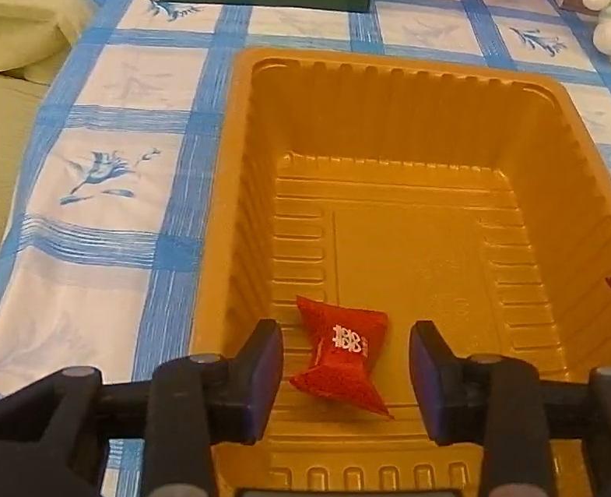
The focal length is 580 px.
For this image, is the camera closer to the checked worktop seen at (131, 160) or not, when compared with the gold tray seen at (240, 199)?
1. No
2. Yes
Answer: 1
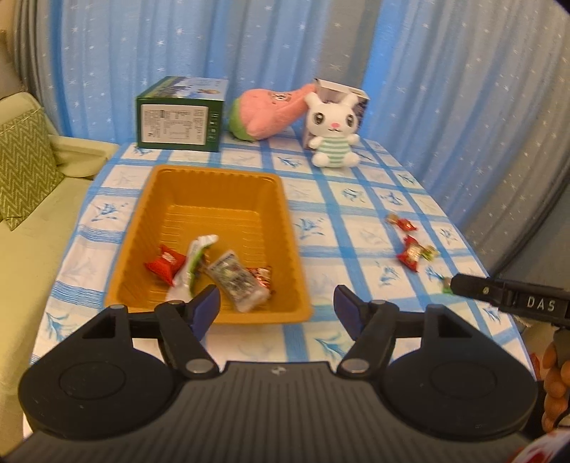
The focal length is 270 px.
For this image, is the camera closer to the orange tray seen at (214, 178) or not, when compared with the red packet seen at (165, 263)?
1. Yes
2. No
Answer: 2
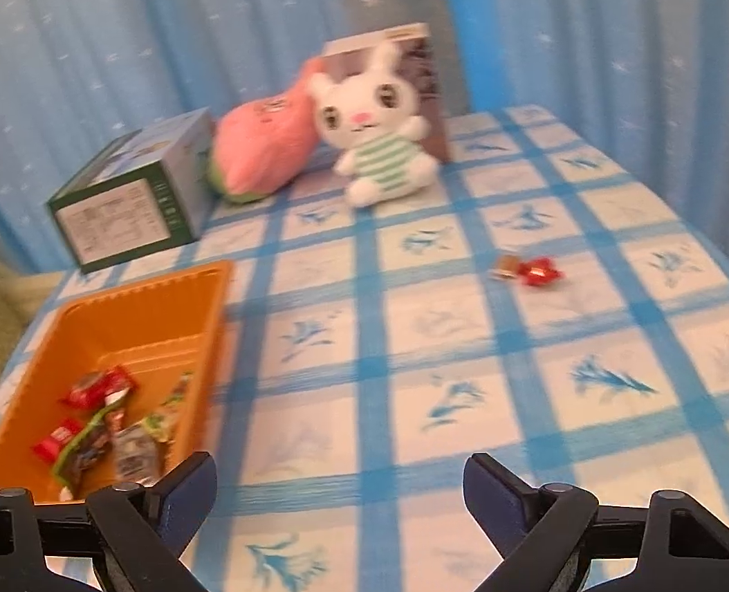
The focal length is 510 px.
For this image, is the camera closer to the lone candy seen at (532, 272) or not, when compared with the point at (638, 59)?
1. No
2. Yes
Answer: 2
